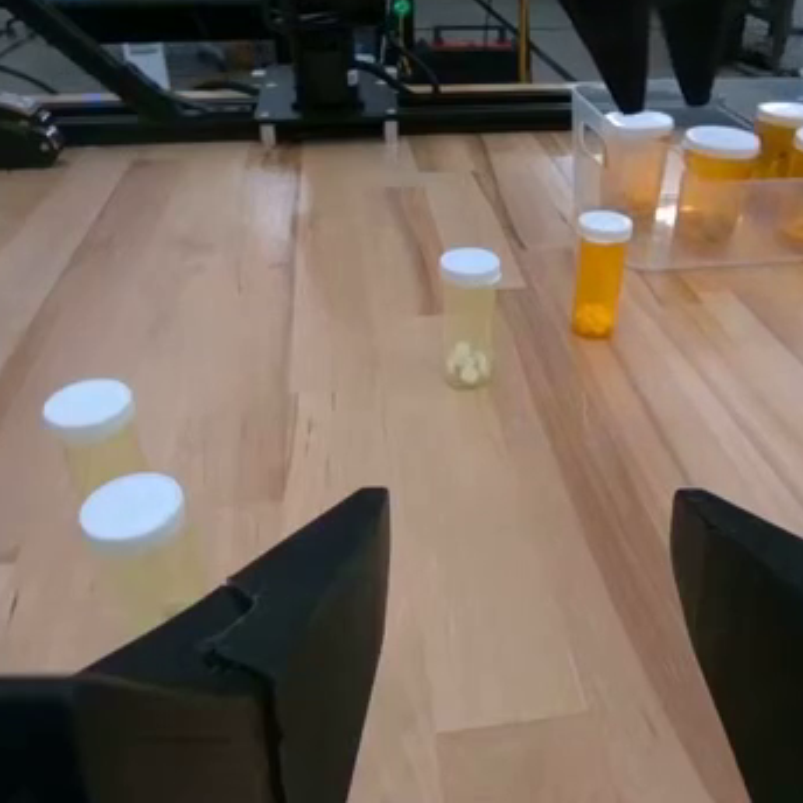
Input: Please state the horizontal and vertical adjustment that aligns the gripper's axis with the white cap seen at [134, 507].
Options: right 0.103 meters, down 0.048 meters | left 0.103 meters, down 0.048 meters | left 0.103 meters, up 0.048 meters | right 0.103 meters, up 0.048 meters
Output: left 0.103 meters, down 0.048 meters
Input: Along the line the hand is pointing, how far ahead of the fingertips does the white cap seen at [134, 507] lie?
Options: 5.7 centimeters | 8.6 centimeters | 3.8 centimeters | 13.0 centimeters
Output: 8.6 centimeters
